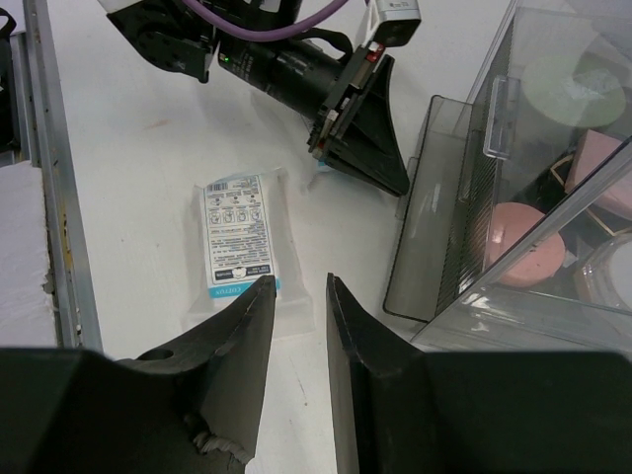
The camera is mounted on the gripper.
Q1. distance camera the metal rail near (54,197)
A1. Somewhere near 42.3 cm.

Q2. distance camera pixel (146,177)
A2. Somewhere near 42.7 cm.

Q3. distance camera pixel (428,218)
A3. Somewhere near 40.2 cm.

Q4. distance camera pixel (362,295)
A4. Somewhere near 36.7 cm.

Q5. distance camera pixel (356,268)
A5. Somewhere near 37.9 cm.

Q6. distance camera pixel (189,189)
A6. Somewhere near 42.0 cm.

